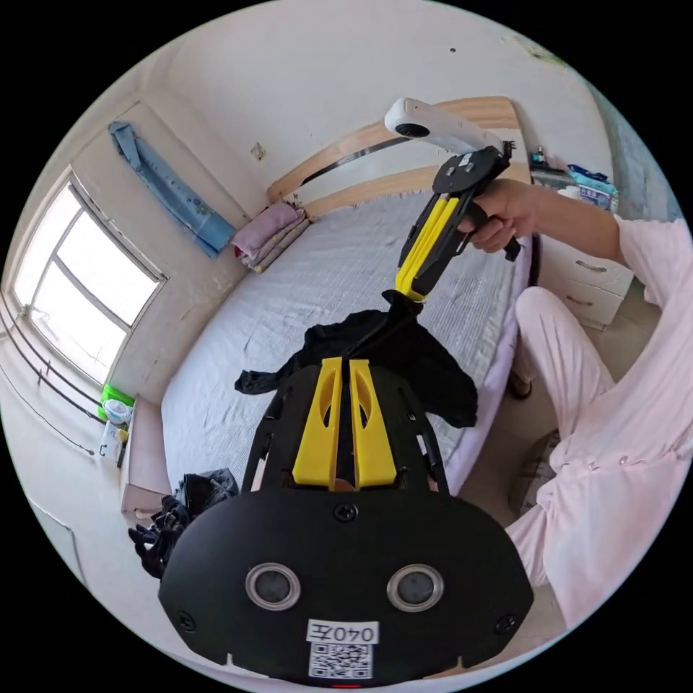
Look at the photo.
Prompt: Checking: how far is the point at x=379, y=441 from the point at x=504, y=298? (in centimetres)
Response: about 61.7 centimetres

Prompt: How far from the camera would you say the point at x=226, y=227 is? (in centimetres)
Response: about 149.7 centimetres

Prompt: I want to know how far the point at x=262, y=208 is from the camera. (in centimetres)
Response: about 172.5 centimetres

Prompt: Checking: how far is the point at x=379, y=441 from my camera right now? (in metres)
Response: about 0.073 metres

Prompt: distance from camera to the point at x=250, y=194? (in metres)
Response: about 1.592 metres

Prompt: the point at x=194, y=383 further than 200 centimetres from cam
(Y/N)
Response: N

